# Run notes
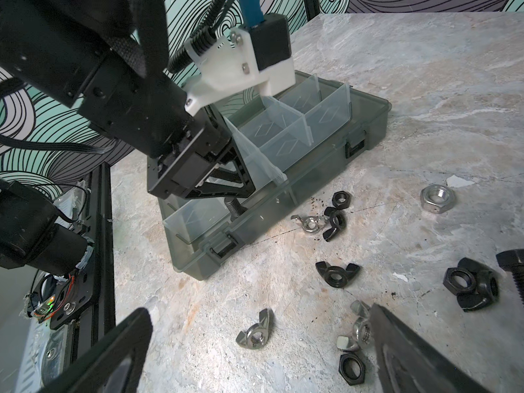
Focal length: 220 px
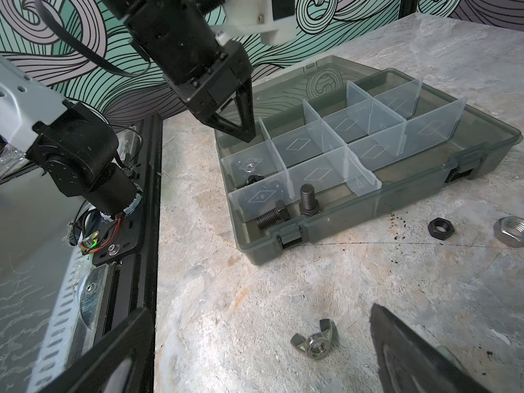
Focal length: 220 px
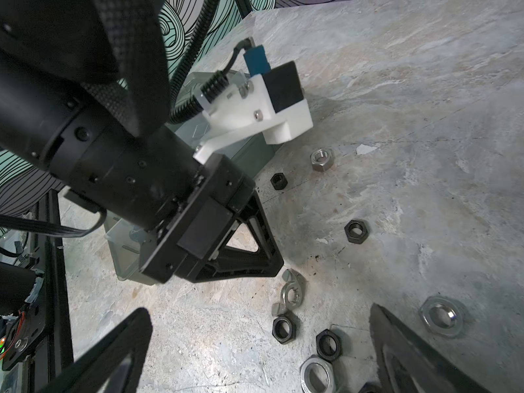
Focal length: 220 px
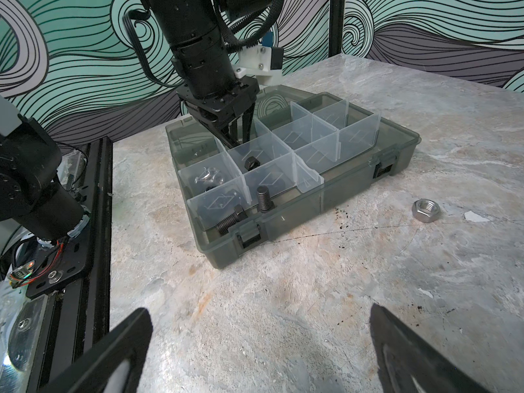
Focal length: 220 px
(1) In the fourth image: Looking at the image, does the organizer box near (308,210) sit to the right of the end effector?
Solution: Yep.
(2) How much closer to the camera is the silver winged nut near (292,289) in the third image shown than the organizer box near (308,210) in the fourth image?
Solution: 6.9 cm.
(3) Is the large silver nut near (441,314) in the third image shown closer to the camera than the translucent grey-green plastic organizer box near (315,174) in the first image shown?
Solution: Yep.
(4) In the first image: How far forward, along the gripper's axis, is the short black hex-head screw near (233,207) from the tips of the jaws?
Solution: Roughly 16.9 cm.
